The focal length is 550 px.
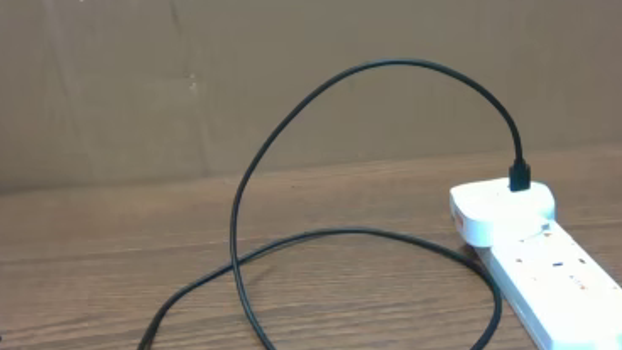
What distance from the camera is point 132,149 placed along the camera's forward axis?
2.132 ft

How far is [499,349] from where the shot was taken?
0.346m

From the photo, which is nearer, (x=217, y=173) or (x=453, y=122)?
(x=453, y=122)

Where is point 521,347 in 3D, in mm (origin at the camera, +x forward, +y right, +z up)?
(346, 132, -109)

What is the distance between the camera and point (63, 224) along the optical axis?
58.5 centimetres

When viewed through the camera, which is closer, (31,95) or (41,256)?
(41,256)

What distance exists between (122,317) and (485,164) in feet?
1.286

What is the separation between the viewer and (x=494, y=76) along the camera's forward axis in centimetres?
58.3

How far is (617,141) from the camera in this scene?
1.976 ft

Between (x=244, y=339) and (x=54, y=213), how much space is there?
0.340 m

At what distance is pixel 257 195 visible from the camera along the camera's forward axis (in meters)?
0.591

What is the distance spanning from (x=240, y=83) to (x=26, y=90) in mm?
254

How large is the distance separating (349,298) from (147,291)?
0.167 meters

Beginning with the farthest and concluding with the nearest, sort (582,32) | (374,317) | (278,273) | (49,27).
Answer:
(49,27) → (582,32) → (278,273) → (374,317)

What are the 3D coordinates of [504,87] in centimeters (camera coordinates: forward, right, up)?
(58.7, 20.5, 9.3)

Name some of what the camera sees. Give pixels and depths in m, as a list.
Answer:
- black plug (519, 176): 0.404 m

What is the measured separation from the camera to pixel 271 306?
413 millimetres

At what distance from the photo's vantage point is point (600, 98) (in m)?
0.586
